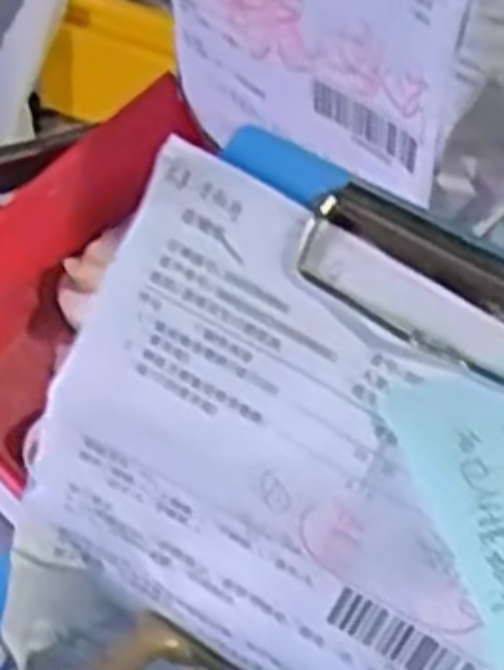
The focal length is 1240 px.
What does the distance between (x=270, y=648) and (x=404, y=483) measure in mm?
73

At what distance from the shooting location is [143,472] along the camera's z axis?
330 millimetres

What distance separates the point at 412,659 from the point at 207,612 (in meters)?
0.060

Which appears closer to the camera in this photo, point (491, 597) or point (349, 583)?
point (491, 597)

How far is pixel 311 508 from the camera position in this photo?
31.3 centimetres

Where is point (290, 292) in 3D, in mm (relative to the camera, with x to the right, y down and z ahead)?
(9, -10, 302)

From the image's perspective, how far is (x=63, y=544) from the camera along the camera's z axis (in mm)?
359

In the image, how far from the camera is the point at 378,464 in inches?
11.85

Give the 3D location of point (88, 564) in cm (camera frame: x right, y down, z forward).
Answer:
(-4.8, 6.8, 36.1)

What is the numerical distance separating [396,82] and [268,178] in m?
0.116

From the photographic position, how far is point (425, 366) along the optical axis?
0.975 ft

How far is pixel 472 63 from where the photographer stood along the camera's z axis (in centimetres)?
37.6

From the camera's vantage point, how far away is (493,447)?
11.49 inches

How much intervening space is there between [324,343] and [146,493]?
0.228 ft

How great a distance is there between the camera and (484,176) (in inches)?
16.96

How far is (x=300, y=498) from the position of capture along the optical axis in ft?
1.026

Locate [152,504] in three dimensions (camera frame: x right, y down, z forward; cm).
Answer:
(-2.7, 4.6, 33.3)

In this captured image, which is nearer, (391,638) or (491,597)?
(491,597)

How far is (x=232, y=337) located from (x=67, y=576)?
0.106m

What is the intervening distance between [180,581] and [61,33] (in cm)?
84.1
